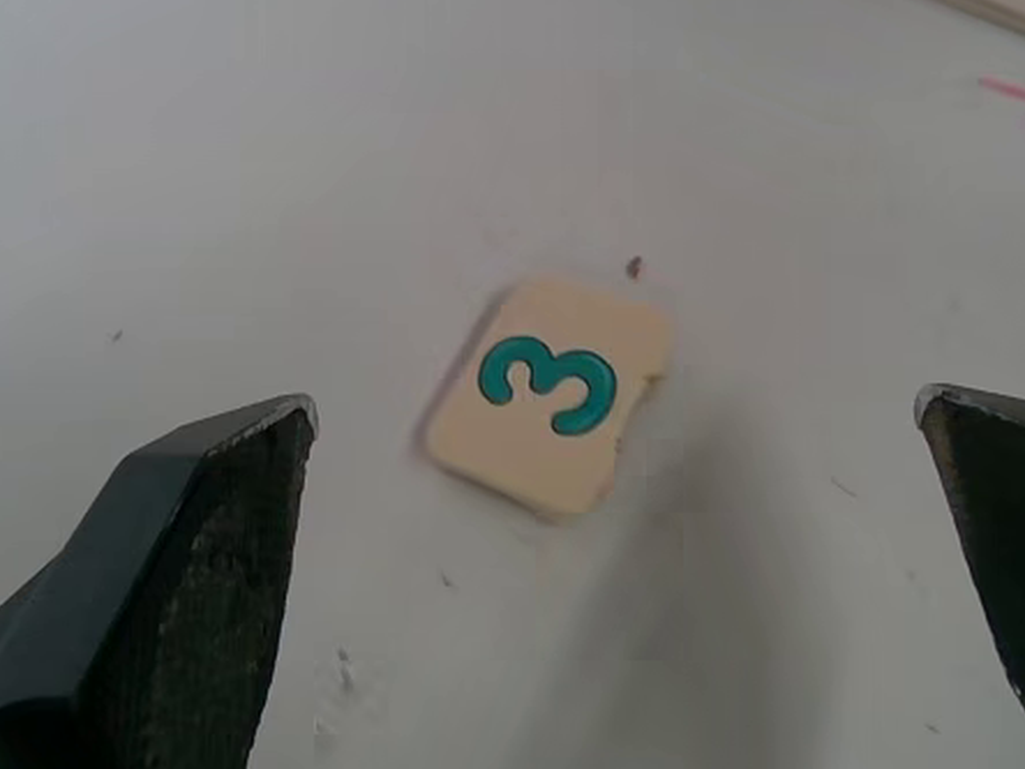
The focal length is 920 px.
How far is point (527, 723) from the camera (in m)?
0.112
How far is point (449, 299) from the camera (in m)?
0.150
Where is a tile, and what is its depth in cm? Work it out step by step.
Location: (527, 421)
Endpoints: (472, 353), (627, 424)
Apparent span = √((627 - 472)² + (424 - 353)²) = 170 px
Physical span ≈ 2.6 cm
Distance from the camera = focal length · physical span / apparent span = 920 · 2.6 / 170 = 14.1 cm
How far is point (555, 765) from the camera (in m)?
0.109
